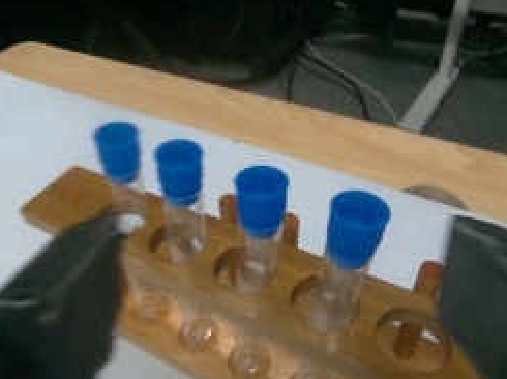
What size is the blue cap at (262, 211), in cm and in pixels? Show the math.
True span ≈ 2.2 cm
Edge pixels: (262, 166), (262, 237)
Span in the image = 237 - 166 = 71 px
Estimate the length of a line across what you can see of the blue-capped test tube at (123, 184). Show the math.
True span ≈ 4.5 cm
Edge pixels: (114, 122), (130, 233)
Span in the image = √((130 - 114)² + (233 - 122)²) = 112 px
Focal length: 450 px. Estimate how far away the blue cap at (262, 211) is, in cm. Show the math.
Depth = focal length × true span / span in the image = 450 × 2.2 / 71 = 13.9 cm
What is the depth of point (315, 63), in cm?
175.0
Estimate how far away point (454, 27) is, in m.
1.414
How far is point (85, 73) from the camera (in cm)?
51.5
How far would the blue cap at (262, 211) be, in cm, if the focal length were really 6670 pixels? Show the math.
Depth = focal length × true span / span in the image = 6670 × 2.2 / 71 = 206.7 cm
